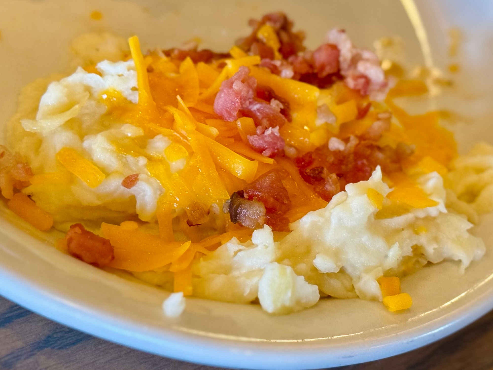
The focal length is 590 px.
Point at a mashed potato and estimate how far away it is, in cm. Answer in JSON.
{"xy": [269, 254], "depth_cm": 12.2}
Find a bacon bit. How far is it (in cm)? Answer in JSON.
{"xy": [350, 161], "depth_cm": 14.9}
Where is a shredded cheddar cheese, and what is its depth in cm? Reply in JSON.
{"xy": [80, 167], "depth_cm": 12.6}
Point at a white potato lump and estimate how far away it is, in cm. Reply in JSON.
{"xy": [335, 252], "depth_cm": 12.8}
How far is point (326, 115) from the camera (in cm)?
14.8
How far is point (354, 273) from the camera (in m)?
0.129
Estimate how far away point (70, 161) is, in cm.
12.6
